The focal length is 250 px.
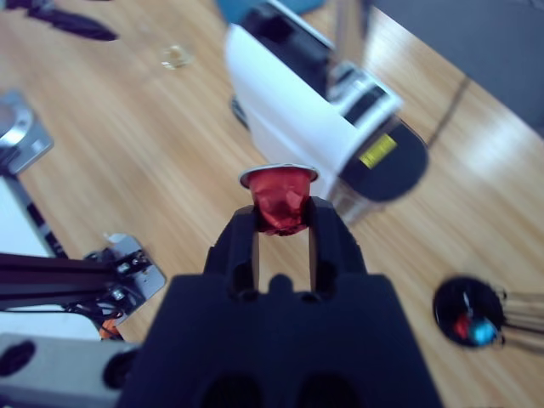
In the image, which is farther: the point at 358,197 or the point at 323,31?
the point at 323,31

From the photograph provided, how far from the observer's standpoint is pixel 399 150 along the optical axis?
0.950ft

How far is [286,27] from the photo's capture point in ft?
0.902

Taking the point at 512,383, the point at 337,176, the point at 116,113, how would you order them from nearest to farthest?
the point at 337,176
the point at 512,383
the point at 116,113

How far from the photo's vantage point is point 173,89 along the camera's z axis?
510mm

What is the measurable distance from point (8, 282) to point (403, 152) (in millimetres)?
431

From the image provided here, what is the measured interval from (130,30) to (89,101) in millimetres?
190

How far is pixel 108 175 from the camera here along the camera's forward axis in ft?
1.545

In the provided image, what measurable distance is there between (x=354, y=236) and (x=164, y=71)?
505mm

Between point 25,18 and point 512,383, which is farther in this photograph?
point 25,18

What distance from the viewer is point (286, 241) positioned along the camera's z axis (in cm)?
43.6

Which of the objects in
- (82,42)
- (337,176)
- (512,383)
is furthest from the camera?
(82,42)

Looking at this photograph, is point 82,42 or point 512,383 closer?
point 512,383

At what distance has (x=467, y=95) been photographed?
48.9cm

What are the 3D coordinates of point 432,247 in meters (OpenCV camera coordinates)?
(0.261, 0.054, 0.430)

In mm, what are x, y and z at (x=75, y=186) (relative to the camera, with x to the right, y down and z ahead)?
(-380, -55, 467)

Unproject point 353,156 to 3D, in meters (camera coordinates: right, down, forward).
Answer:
(0.085, -0.068, 0.289)

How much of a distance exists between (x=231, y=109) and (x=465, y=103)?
1.485 feet

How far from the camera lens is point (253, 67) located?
28.3 centimetres

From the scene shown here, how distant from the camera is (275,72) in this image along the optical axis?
270 millimetres

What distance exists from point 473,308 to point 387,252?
0.492ft

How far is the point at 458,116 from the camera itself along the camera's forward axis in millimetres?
480

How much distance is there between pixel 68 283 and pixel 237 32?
1.159ft
